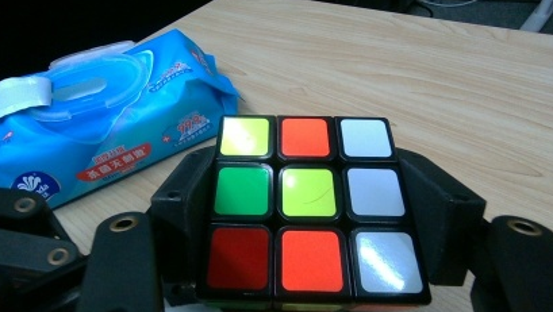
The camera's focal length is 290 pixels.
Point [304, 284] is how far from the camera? From the viewpoint of this photo, point [304, 284] is 2.4 inches away.
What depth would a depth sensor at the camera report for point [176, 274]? From the viewpoint of this photo, point [176, 274] is 2.4 inches away.
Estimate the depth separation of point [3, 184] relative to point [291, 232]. With point [291, 232] set to zero depth, point [3, 184] sits at 5.8 inches.
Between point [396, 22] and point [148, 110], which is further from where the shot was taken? Comparing point [148, 110] with point [396, 22], the object at greater depth is point [396, 22].
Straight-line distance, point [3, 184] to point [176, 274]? Going straight from point [3, 184] to point [176, 274] covers 9.4 inches.
